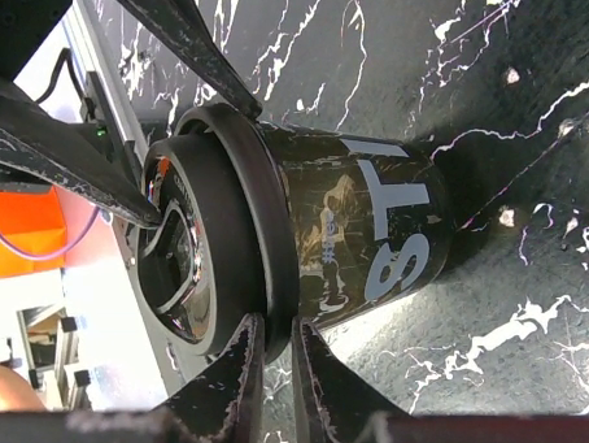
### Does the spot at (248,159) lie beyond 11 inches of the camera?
No

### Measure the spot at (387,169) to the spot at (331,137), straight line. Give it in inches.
Around 0.9 inches, point to point.

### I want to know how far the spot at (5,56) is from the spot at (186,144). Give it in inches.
Approximately 3.2 inches.

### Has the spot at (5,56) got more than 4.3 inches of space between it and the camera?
Yes

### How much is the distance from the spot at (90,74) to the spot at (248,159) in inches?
Somewhere around 20.7 inches.

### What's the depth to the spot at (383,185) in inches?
The spot at (383,185) sits about 6.8 inches away.

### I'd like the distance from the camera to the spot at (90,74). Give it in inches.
Maybe 23.5 inches.

